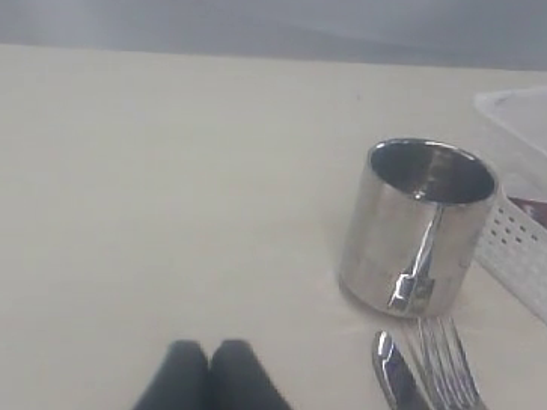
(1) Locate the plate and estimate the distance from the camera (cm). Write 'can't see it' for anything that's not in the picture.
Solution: can't see it
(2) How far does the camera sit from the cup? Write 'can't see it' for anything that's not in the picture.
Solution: Approx. 37.8 cm.
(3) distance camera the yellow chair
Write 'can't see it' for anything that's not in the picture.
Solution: can't see it
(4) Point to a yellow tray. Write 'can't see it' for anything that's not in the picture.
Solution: can't see it
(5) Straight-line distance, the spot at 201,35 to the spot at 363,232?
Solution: Approx. 46.4 cm.
